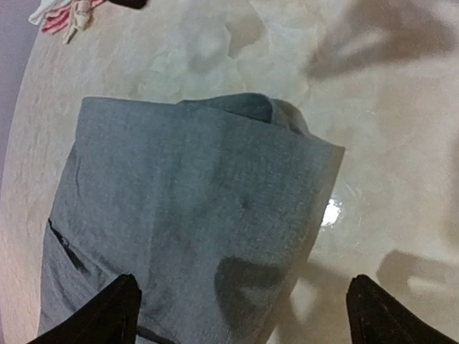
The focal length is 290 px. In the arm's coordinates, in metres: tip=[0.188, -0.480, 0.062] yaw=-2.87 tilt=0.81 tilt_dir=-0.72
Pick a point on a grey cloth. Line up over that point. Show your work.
Grey cloth: at (199, 197)
Spot straight below the gripper: (280, 274)
Error right in the image ≈ -0.038 m
Error up in the image ≈ 0.035 m
Image right, in the arm's axes = (cos(yaw), sin(yaw)) = (cos(-2.87), sin(-2.87)) = (-0.963, -0.268)
Image up, in the arm's axes = (-sin(yaw), cos(yaw)) = (0.268, -0.963)
Move = error right × image right + error up × image up = -0.038 × (-0.963, -0.268) + 0.035 × (0.268, -0.963) = (0.046, -0.024) m
New position = tip + move = (0.188, -0.480) + (0.046, -0.024) = (0.234, -0.504) m
Length of the move = √(0.046² + (-0.024)²) = 0.052 m
Lined up before moving (within 0.02 m)? 0.052 ≥ 0.02, so no
